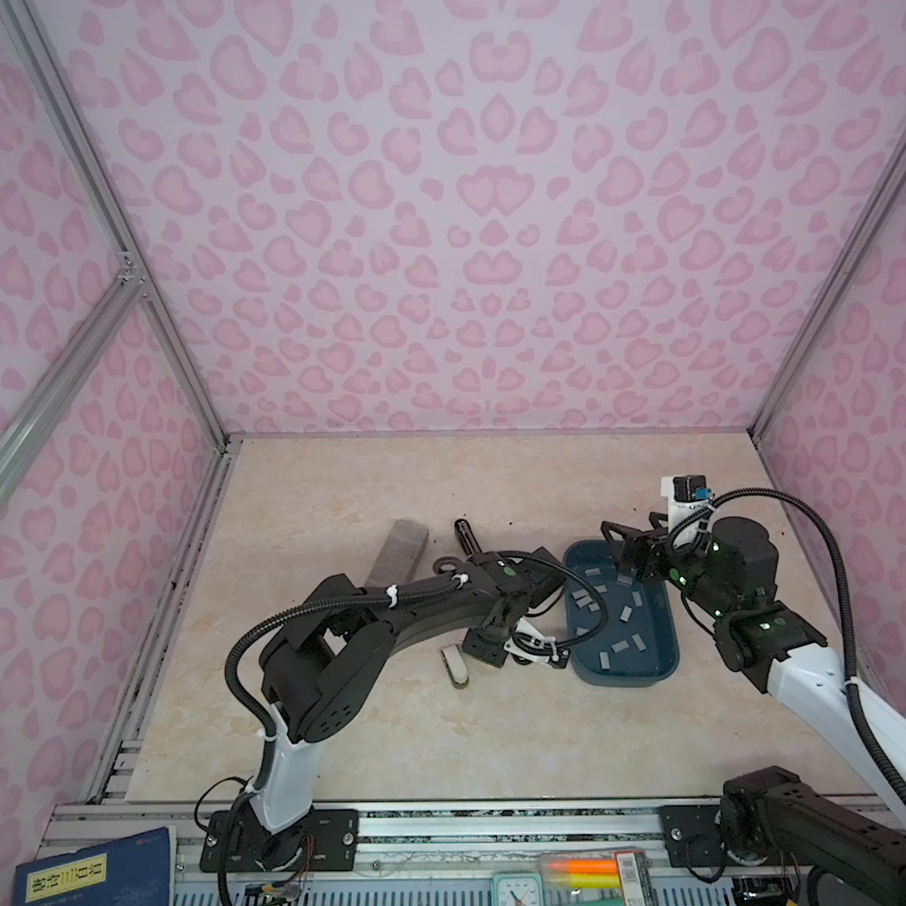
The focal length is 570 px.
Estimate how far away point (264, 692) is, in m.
0.538
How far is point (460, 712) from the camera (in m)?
0.860
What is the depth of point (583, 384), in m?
1.179
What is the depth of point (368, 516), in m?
1.099
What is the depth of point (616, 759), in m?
0.816
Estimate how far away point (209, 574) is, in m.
1.026
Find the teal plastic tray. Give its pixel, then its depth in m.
(635, 643), 0.922 m
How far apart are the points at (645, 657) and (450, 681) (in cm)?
31.5
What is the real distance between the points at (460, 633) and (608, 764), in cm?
28.8
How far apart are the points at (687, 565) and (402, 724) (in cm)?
47.6
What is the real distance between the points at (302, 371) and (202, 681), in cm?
60.1
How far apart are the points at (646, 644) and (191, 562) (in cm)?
82.4
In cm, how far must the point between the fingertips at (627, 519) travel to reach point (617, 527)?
6.7
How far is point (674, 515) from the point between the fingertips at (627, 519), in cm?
10.7
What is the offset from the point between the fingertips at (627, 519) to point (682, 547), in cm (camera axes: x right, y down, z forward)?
3.9, 2.8, -10.5
